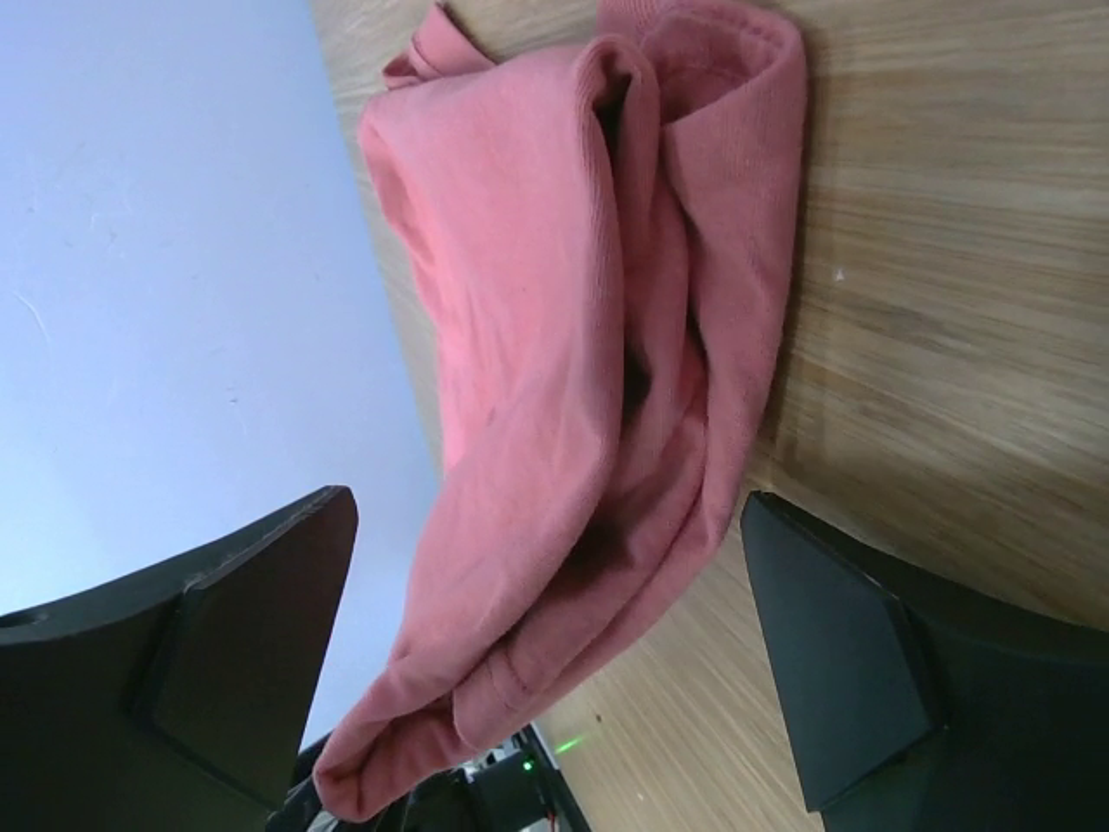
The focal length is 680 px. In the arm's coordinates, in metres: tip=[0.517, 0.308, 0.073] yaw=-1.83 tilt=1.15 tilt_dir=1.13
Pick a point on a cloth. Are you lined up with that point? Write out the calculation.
Cloth: pixel (591, 200)
Where the gripper would land, going straight down: (568, 489)
Offset right in the picture ≈ -0.015 m, ignoring height (the point only appears right of the landing spot because of the viewpoint)
Offset up in the picture ≈ 0.058 m
Picture right, in the arm's axes = (cos(yaw), sin(yaw)) = (cos(-1.83), sin(-1.83)) = (-0.256, -0.967)
Picture up, in the arm's axes = (-sin(yaw), cos(yaw)) = (0.967, -0.256)
Move = offset right * picture right + offset up * picture up = -0.015 * (-0.256, -0.967) + 0.058 * (0.967, -0.256) = (0.060, 0.000) m
Target = tip + move = (0.517, 0.308) + (0.060, 0.000) = (0.577, 0.308) m
Distance to move = sqrt(0.060^2 + 0.000^2) = 0.060 m
Lined up (within 0.02 m)? 0.060 >= 0.02, so no
